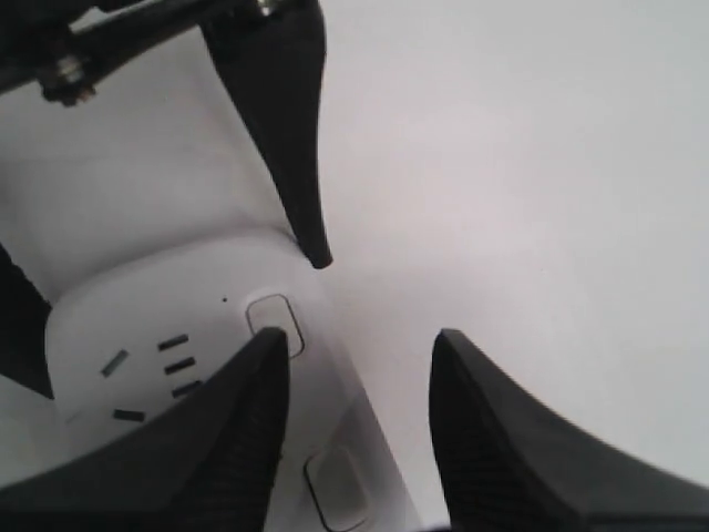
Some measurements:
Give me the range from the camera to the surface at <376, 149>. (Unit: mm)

196 millimetres

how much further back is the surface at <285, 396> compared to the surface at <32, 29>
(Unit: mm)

26 millimetres

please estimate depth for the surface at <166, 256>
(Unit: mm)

149 millimetres

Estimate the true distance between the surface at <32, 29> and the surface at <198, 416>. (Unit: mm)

66 millimetres

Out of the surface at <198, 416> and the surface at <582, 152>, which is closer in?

The surface at <198, 416>

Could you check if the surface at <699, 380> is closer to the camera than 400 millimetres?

Yes

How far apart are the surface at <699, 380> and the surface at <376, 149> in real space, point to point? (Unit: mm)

129 millimetres

